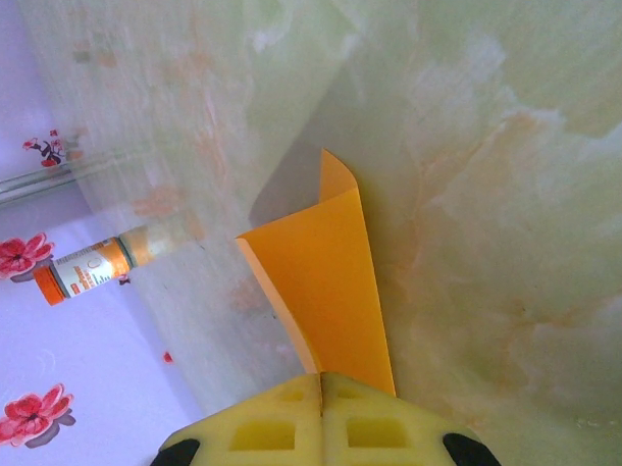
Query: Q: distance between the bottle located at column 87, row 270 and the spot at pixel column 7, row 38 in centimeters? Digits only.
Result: 29.3
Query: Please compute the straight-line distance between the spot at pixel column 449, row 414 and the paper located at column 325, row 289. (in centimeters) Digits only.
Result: 5.3
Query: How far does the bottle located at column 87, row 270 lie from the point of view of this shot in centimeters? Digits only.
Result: 51.3
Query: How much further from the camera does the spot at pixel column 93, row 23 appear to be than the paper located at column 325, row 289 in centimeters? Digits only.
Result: 12.9
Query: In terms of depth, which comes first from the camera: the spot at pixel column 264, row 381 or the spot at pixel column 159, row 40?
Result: spot at pixel column 159, row 40
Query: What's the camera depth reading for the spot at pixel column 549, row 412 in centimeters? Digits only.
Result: 8.2
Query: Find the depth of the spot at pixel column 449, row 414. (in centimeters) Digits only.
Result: 11.1
